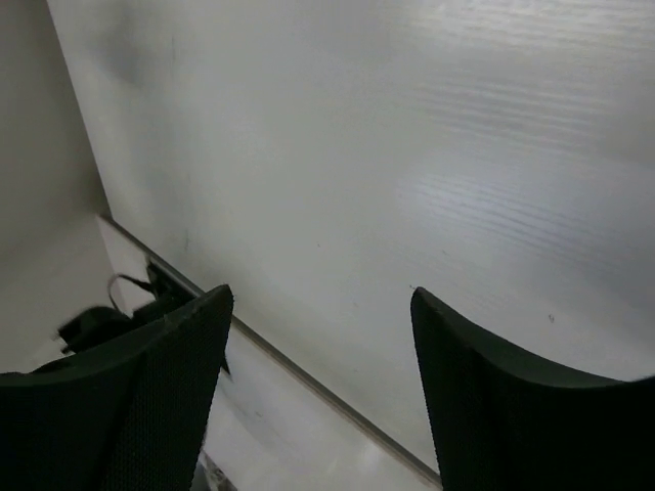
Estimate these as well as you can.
Tell me how much more distant the black base mount near 102,317 is than pixel 456,90.
(A) 0.16 m (B) 0.30 m (C) 0.56 m
B
I need the actual distance from pixel 181,121 to the black base mount near 102,317, not the on-screen one.
(A) 0.16 m (B) 0.28 m
B
Say which is nearer to the lens: pixel 173,373 or pixel 408,167.
(A) pixel 173,373 (B) pixel 408,167
A
Figure out the depth difference between pixel 491,103 and the closer pixel 463,373
(A) 0.03 m (B) 0.05 m (C) 0.07 m (D) 0.10 m
D
how far pixel 491,103 from pixel 408,167
(A) 0.04 m (B) 0.06 m (C) 0.11 m
B
Please give distance of pixel 463,373 from pixel 173,373.
(A) 0.07 m (B) 0.04 m
A
